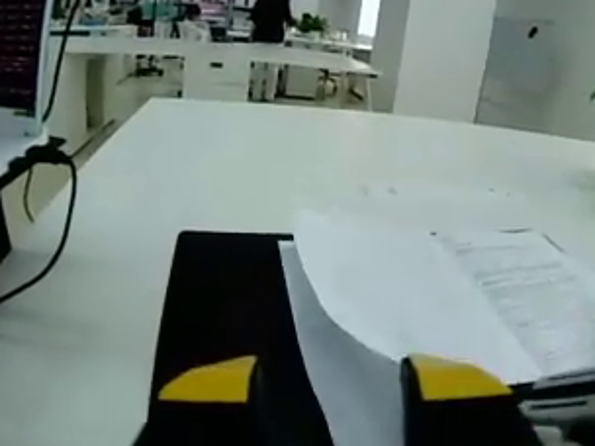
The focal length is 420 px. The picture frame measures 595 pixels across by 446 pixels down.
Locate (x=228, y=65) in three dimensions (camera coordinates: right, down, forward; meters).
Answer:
(-0.416, -0.901, 2.243)

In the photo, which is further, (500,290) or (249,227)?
(249,227)

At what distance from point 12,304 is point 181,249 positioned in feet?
0.615

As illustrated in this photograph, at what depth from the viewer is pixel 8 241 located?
1.464ft

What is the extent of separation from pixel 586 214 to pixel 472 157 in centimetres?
30.5

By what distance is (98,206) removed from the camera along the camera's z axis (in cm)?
47.9

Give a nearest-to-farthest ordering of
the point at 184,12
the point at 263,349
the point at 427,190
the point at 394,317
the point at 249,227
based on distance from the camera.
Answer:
the point at 263,349 < the point at 394,317 < the point at 249,227 < the point at 427,190 < the point at 184,12

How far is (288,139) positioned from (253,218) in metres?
0.353

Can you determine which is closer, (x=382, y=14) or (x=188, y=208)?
(x=188, y=208)

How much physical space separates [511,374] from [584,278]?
0.698 feet

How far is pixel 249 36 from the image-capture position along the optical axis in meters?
4.345

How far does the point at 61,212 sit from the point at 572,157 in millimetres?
1241

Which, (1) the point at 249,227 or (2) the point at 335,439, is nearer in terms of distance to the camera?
(2) the point at 335,439

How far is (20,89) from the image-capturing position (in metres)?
0.271

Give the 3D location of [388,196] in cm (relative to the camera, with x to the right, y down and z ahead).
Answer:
(13.6, -3.9, 60.7)

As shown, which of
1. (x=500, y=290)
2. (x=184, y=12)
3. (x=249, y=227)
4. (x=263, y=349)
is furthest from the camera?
(x=184, y=12)

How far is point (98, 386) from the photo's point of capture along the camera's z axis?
9.91 inches

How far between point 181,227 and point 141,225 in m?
0.047

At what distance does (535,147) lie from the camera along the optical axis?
104.7 cm

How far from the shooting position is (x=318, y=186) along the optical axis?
0.611 m

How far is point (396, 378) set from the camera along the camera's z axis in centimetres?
28.6

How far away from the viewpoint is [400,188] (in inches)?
25.11

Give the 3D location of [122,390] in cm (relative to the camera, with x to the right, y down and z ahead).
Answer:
(-12.3, 12.0, 25.4)
